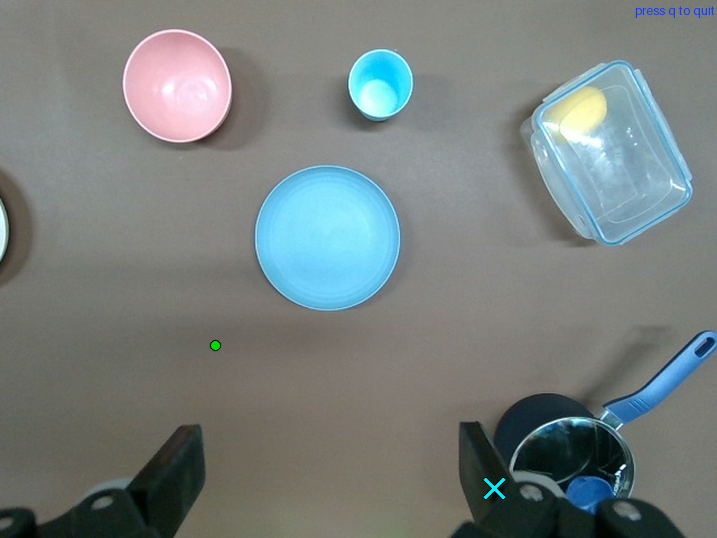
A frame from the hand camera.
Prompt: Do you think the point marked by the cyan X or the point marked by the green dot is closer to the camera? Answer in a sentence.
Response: The point marked by the cyan X is in front.

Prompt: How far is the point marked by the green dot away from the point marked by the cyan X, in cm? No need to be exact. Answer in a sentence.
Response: I'd say 59 cm.

